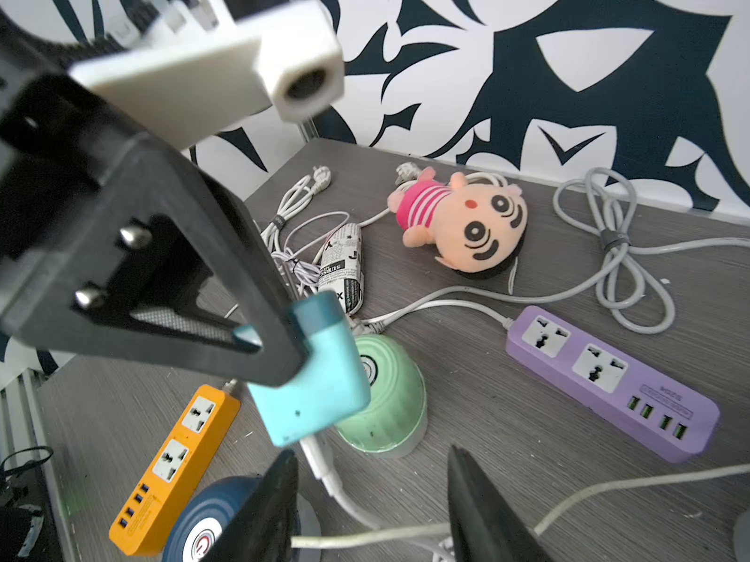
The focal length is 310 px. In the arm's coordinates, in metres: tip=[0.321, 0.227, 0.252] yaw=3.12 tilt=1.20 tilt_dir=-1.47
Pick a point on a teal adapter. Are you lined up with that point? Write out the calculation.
Teal adapter: pixel (314, 390)
Going straight down, the gripper lands at: (458, 538)
Error right in the picture: about -0.024 m
Error up in the picture: about 0.023 m
Picture right, in the arm's axes = (cos(yaw), sin(yaw)) = (cos(3.12), sin(3.12)) = (-1.000, 0.022)
Picture up, in the arm's axes = (-sin(yaw), cos(yaw)) = (-0.022, -1.000)
Move = error right * picture right + error up * picture up = -0.024 * (-1.000, 0.022) + 0.023 * (-0.022, -1.000) = (0.023, -0.024) m
New position = tip + move = (0.321, 0.227) + (0.023, -0.024) = (0.344, 0.203) m
Length of the move = sqrt(0.023^2 + (-0.024)^2) = 0.033 m
Lined up (within 0.02 m)? 0.033 >= 0.02, so no
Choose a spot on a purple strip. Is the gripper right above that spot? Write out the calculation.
Purple strip: pixel (650, 390)
Going straight down, the gripper lands at: (458, 538)
Error right in the picture: about 0.175 m
Error up in the picture: about 0.089 m
Picture right, in the arm's axes = (cos(yaw), sin(yaw)) = (cos(3.12), sin(3.12)) = (-1.000, 0.022)
Picture up, in the arm's axes = (-sin(yaw), cos(yaw)) = (-0.022, -1.000)
Move = error right * picture right + error up * picture up = 0.175 * (-1.000, 0.022) + 0.089 * (-0.022, -1.000) = (-0.177, -0.085) m
New position = tip + move = (0.321, 0.227) + (-0.177, -0.085) = (0.144, 0.142) m
Length of the move = sqrt((-0.177)^2 + (-0.085)^2) = 0.196 m
Lined up (within 0.02 m)? 0.196 >= 0.02, so no
